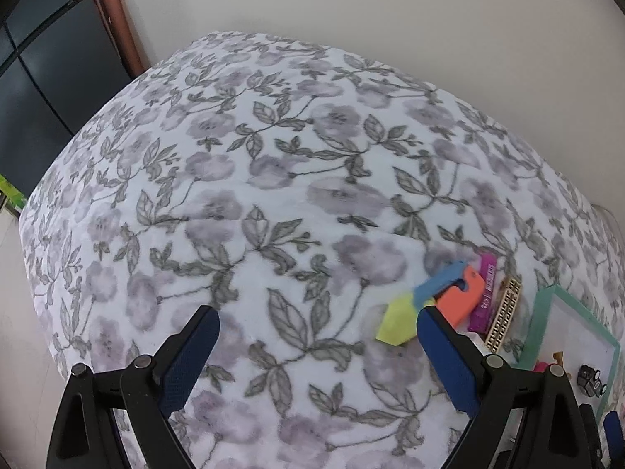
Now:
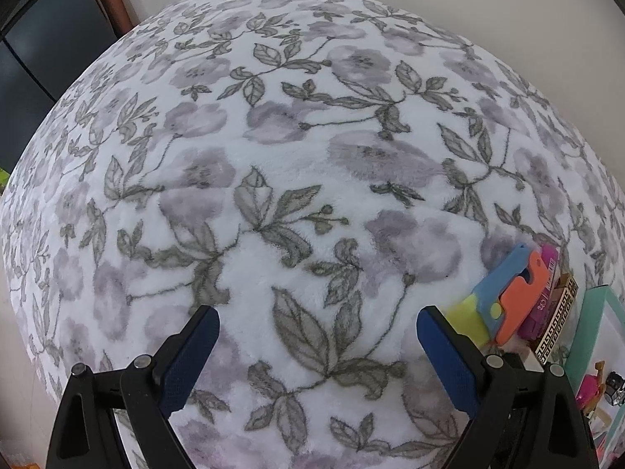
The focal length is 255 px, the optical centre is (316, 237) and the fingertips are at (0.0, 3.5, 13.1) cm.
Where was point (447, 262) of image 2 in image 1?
[395, 270]
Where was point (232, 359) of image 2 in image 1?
[238, 340]
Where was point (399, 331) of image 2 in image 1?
[358, 319]
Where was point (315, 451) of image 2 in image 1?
[298, 414]
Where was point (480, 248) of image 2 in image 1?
[423, 260]
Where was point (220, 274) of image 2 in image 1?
[231, 280]
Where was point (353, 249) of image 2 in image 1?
[323, 262]
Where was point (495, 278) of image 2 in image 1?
[431, 283]
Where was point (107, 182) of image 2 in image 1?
[140, 211]
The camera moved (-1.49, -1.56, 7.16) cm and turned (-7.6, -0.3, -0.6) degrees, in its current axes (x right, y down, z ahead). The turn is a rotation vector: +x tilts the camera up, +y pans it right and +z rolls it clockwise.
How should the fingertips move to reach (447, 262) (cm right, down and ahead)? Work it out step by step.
Same point in image 1: (395, 270)
Lens distortion: too large to triangulate
Estimated depth ≈ 15.5 cm
Right of the camera ≈ 8.8 cm
Down from the camera ≈ 1.6 cm
Offset = (right, down, depth) - fingertips = (8.8, 1.6, 15.5) - (0.0, 3.5, 13.1) = (8.8, -1.9, 2.4) cm
Between the fingers? no
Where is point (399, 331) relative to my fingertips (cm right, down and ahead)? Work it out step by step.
Same point in image 1: (358, 319)
Lens distortion: small
Corrected for the turn = (358, 319) rotated by (7.6, 0.3, 0.6) degrees = (357, 283)
Parallax in y = 283 - 331 = -48 px
Pixels from centre = 283 - 237 = 46 px
Depth = (focal length · move down - pixels from centre · move ahead) / parallax = (255 · (-1.56) - 46 · 7.16) / (-48) = (-397.8 - 329.36) / (-48) = -727.16 / (-48) = 15.1 cm
Right of the camera ≈ 5.4 cm
Down from the camera ≈ 6.0 cm
Offset = (right, down, depth) - fingertips = (5.4, 6.0, 15.1) - (0.0, 3.5, 13.1) = (5.4, 2.5, 2.0) cm
Between the fingers? no
